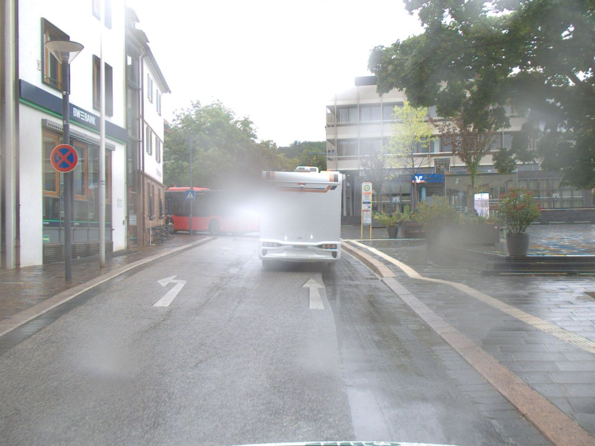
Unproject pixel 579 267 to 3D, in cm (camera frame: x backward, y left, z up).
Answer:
(-1467, -702, -105)

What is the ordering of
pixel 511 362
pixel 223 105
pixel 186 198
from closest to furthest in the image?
pixel 511 362 → pixel 186 198 → pixel 223 105

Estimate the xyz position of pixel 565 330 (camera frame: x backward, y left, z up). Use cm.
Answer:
(-757, -343, -131)

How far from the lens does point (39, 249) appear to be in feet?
56.4

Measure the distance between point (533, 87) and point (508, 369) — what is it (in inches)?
287

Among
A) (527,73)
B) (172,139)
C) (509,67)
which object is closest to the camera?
(509,67)

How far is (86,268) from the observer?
16.1 meters

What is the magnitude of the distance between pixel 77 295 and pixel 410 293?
6.26 meters

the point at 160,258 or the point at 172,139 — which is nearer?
the point at 160,258

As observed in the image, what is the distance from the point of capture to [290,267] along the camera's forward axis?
689 inches

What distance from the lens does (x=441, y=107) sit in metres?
13.4

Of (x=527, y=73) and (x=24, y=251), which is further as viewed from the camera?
(x=24, y=251)

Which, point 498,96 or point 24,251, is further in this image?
point 24,251

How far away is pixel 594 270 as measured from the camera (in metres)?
14.3

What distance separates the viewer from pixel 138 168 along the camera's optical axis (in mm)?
27539

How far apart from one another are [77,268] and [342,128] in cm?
5143

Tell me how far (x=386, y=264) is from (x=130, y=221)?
38.4ft

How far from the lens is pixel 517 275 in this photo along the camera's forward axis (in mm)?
14455

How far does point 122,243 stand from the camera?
2365 cm

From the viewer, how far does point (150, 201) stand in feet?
100

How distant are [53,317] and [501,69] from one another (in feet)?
28.1

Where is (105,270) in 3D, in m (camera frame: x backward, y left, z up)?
(-16.13, 5.09, -1.19)

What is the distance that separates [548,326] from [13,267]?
13348mm
